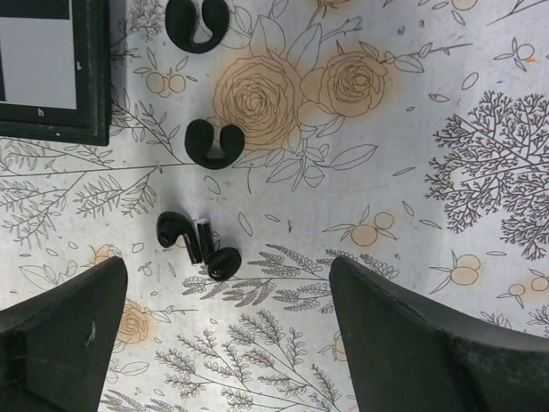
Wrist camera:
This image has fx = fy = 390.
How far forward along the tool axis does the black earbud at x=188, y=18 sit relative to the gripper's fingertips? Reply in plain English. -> Counting only the direction the gripper points, the black earbud at x=188, y=18 is ahead of the jaw tips by 84 mm.
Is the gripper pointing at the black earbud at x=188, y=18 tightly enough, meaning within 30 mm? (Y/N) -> N
